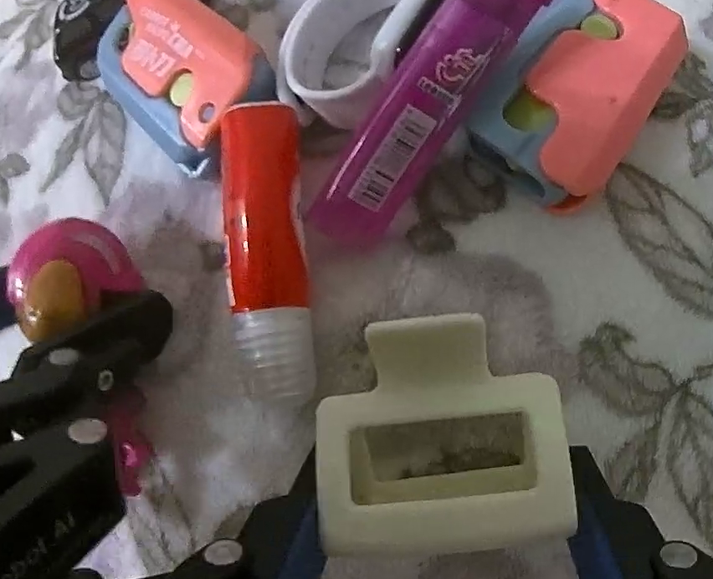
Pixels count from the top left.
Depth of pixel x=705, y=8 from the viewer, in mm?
I'd estimate 128 mm.

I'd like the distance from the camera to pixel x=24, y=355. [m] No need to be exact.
Estimated at 0.10 m.

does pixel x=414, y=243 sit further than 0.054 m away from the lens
Yep.

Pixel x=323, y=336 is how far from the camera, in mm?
The camera is 132 mm from pixel x=323, y=336.

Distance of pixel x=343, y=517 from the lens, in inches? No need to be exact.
Around 4 in.

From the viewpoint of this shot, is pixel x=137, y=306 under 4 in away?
Nope.

